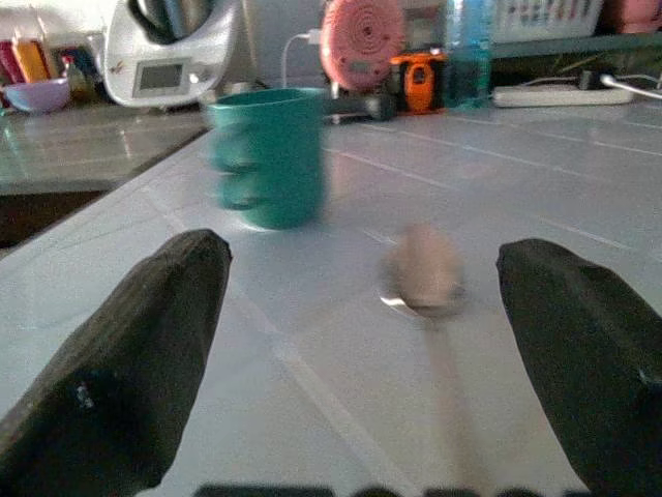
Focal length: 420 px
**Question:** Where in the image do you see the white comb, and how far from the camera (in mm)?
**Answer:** not in frame

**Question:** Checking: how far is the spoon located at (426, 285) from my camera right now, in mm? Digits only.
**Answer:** 214

